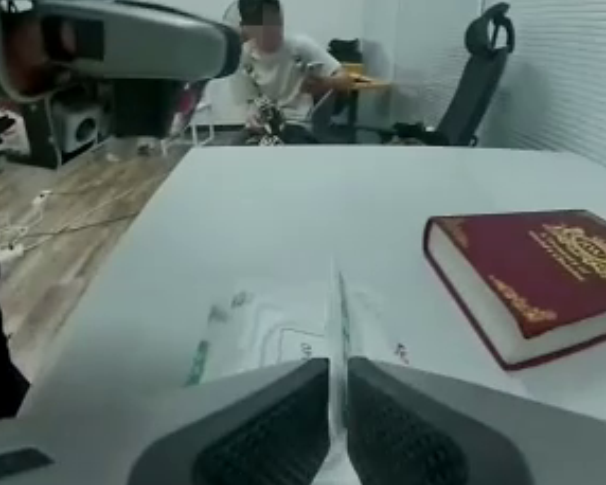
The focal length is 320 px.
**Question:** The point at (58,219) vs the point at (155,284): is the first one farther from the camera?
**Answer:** yep

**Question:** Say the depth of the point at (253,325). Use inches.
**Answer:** approx. 9.7 inches

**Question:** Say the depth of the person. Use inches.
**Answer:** approx. 52.0 inches

